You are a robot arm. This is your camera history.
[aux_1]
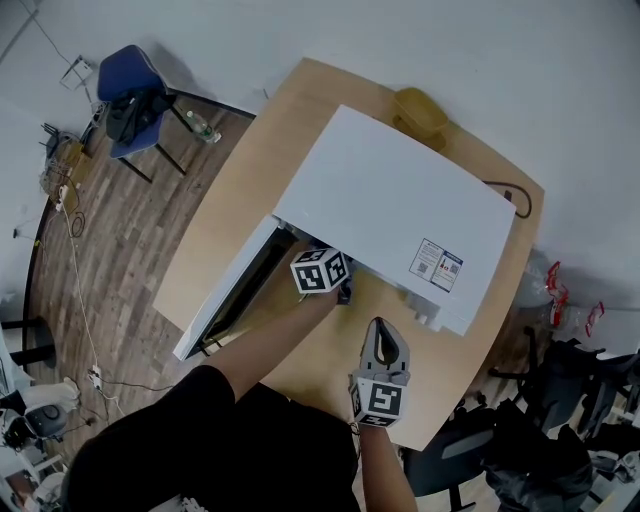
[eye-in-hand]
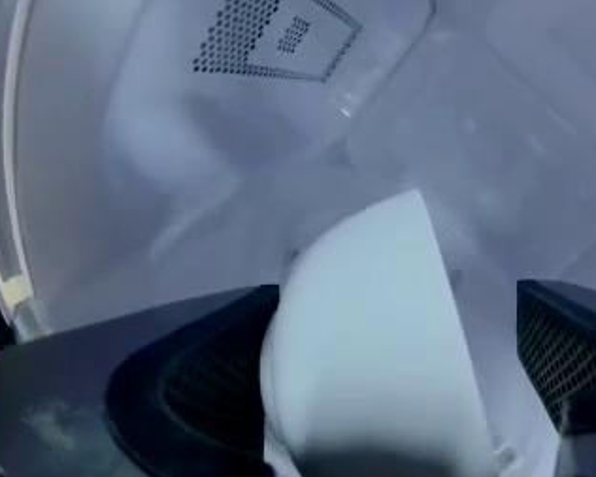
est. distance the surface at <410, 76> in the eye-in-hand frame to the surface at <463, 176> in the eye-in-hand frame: 108 mm
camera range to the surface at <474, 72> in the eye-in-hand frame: 182 mm
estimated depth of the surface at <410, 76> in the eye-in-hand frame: 212 mm
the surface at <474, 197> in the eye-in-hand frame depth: 231 mm
